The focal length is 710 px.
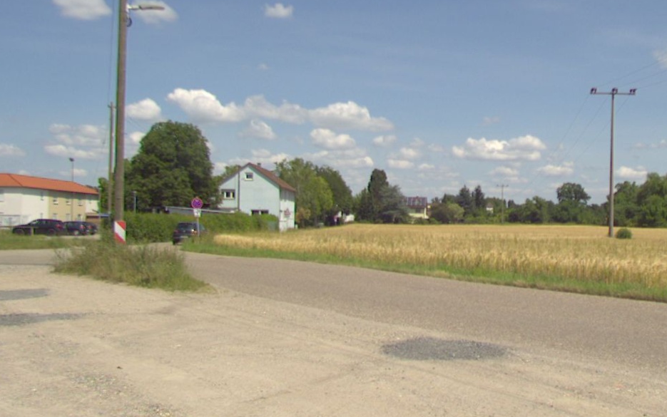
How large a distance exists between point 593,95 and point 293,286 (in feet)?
164

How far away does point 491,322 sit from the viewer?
939cm

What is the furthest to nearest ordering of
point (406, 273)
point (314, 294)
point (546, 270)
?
1. point (406, 273)
2. point (546, 270)
3. point (314, 294)

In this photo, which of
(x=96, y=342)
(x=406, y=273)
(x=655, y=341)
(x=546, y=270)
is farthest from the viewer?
(x=406, y=273)

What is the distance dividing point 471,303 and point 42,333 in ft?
20.1

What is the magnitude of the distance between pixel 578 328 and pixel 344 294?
5390 millimetres

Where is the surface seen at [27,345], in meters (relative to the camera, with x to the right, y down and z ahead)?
(-3.48, 1.54, 8.91)

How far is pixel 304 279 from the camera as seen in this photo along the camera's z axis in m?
16.3

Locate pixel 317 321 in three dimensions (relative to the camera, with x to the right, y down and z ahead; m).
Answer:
(-0.20, 1.56, 10.23)

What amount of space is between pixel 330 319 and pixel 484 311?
225cm

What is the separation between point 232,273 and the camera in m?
18.5

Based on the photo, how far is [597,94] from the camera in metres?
57.8

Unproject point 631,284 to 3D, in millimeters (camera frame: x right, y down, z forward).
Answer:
(5367, 1330, 12176)

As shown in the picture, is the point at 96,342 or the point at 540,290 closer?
the point at 96,342

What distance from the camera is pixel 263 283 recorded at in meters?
15.6

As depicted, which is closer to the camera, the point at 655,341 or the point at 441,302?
the point at 655,341

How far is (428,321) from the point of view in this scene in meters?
9.70

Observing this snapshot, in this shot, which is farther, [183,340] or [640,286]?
[640,286]

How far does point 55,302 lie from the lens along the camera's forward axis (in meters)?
13.2

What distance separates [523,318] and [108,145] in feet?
149

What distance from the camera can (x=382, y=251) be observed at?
73.0 ft

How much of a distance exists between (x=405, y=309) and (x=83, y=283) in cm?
865

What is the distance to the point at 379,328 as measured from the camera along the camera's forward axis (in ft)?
30.4
